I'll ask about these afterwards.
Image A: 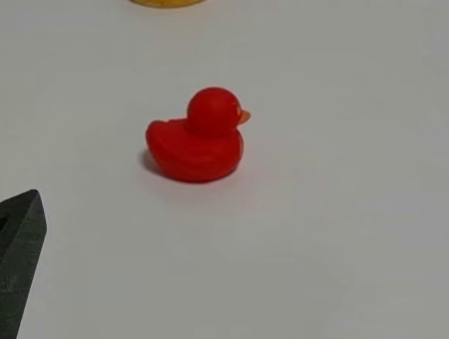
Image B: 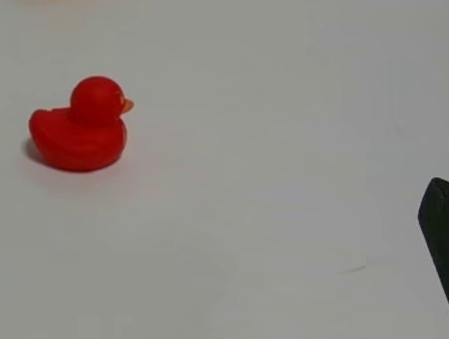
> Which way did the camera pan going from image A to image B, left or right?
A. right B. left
A.
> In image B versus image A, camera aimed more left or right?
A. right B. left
A.
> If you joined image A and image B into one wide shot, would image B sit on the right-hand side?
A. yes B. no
A.
